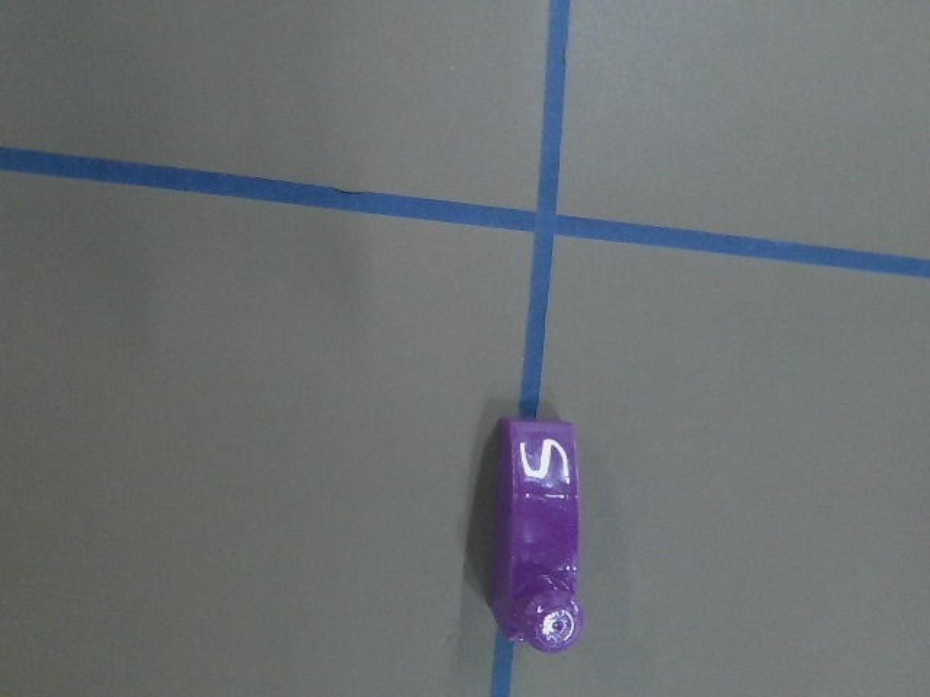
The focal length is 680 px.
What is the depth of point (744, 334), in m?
0.349
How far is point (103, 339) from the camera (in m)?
0.303
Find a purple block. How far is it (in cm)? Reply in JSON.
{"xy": [534, 603], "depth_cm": 28.0}
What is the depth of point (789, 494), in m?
0.355
